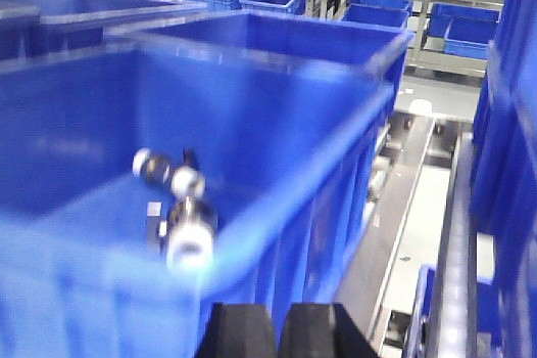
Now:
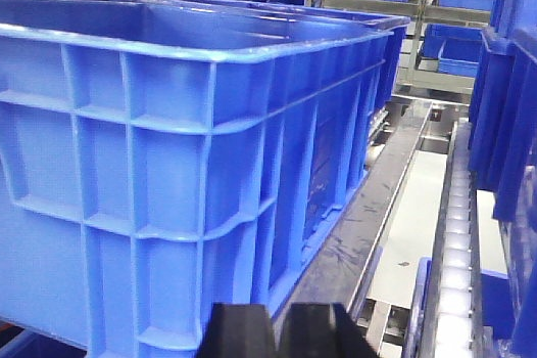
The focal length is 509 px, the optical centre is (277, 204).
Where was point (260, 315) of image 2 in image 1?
on the gripper
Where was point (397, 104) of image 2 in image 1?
[399, 119]
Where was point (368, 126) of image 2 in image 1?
[366, 186]
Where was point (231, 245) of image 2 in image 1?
out of view
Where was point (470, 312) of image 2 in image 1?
out of view
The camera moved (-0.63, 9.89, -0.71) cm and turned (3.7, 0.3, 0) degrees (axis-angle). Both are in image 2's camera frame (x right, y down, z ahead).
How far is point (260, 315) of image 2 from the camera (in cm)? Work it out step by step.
Match in image 1: it moves with the camera, so can't triangulate
Depth ≈ 10.5 cm
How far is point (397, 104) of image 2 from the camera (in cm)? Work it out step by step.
Match in image 1: (399, 119)
Lens distortion: small
Corrected for the turn = (399, 119) rotated by (-3.7, -0.3, 0) degrees = (395, 153)
Parallax in y = 153 - 104 = 49 px
Pixels from centre = 153 - 204 = -51 px
Depth = (focal length · move down - pixels from centre · move ahead) / parallax = (509 · 9.89 - (-51) · (-0.71)) / 49 = (5034.01 - 36.21) / 49 = 4997.8 / 49 = 102.0 cm
